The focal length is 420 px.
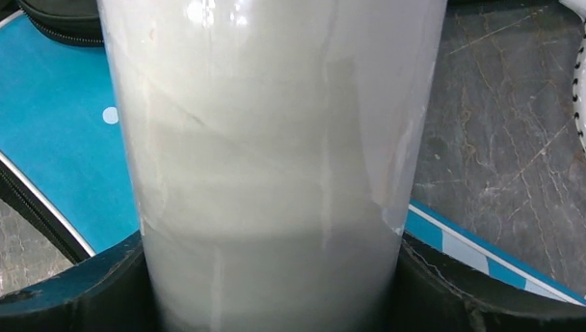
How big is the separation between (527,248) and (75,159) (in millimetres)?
286

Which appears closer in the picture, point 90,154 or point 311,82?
point 311,82

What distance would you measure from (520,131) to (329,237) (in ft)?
0.818

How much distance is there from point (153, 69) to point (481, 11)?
27.6cm

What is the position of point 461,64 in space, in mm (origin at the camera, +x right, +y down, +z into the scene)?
(111, -67, 280)

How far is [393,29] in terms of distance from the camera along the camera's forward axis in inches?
2.53

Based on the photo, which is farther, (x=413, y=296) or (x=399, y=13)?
(x=413, y=296)

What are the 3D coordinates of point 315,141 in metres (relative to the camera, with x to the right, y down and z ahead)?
(0.003, -0.004, 0.066)

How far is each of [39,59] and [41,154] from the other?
0.201ft

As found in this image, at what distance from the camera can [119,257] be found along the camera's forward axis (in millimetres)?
96

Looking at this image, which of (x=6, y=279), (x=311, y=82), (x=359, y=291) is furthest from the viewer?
(x=6, y=279)

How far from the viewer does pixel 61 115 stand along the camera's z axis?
24.2 cm

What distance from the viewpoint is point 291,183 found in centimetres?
6.9

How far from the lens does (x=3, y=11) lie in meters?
0.266

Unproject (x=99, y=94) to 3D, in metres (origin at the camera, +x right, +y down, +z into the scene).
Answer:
(-0.117, -0.043, 0.247)

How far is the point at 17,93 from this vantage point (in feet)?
0.790

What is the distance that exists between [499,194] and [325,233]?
238mm

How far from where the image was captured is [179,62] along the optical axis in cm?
6.2

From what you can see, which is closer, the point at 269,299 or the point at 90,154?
the point at 269,299

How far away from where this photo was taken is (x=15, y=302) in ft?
0.220

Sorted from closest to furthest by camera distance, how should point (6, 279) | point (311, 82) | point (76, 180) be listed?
point (311, 82) < point (76, 180) < point (6, 279)

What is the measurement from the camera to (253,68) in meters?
0.060
